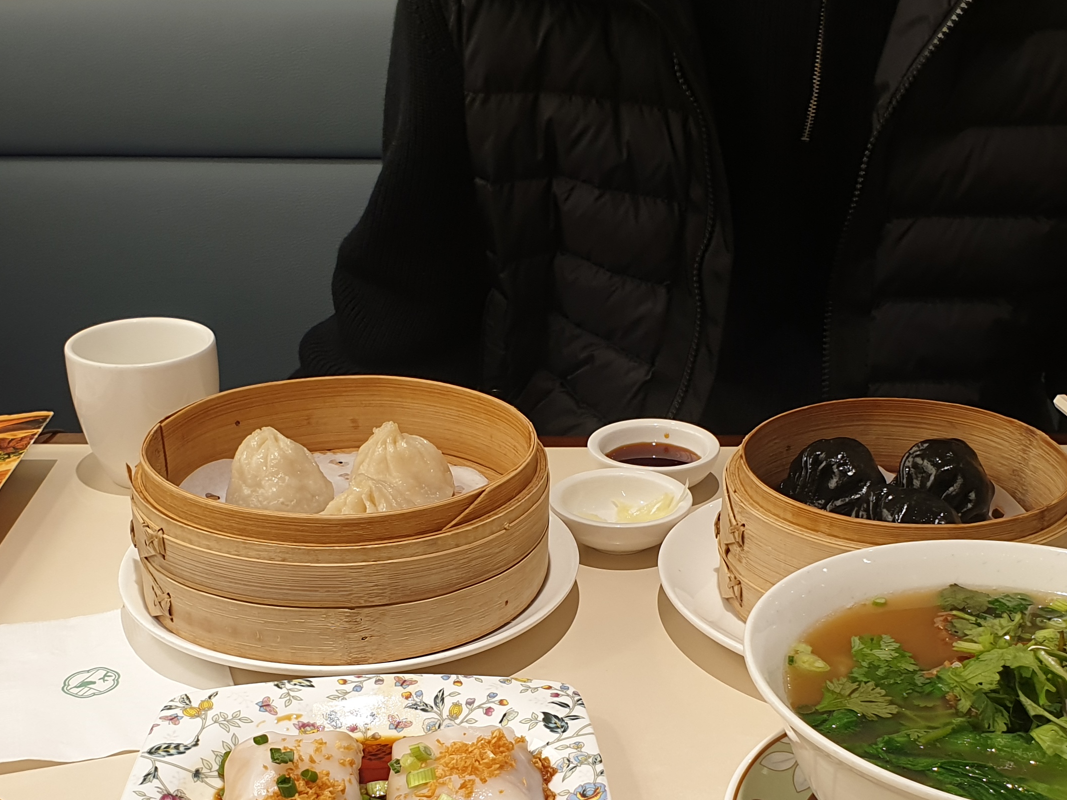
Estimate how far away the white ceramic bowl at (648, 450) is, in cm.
88.5
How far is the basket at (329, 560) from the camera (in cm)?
75.0
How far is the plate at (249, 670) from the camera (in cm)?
75.7
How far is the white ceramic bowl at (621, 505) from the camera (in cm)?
81.7
